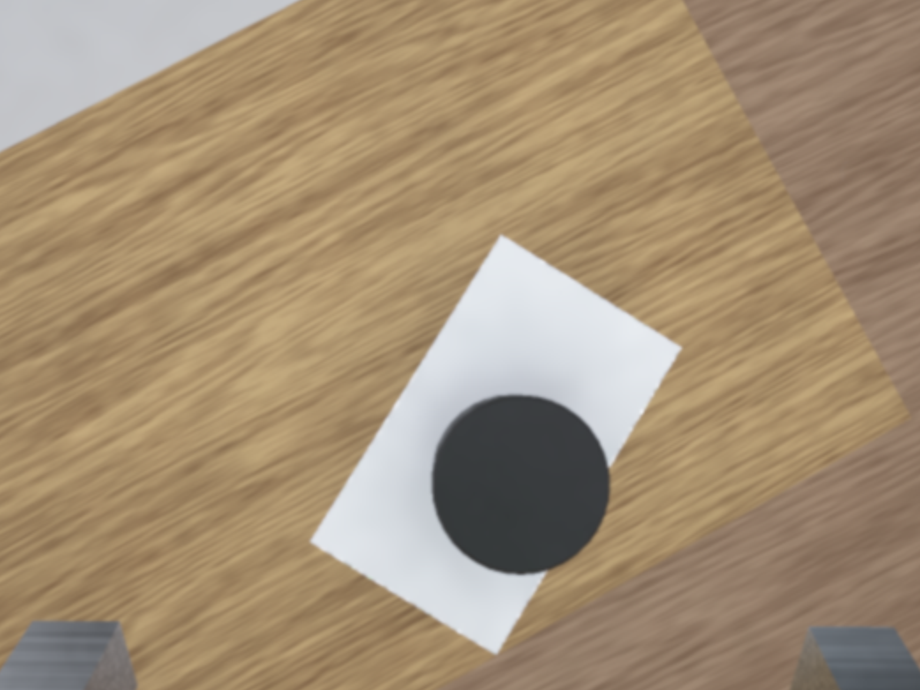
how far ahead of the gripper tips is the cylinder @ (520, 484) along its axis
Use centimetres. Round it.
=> roughly 11 centimetres
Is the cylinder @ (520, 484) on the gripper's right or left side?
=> right
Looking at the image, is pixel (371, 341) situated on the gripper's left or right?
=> left
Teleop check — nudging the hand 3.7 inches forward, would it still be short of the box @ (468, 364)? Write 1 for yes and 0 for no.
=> 1
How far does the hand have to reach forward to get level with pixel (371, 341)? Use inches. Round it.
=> roughly 9 inches
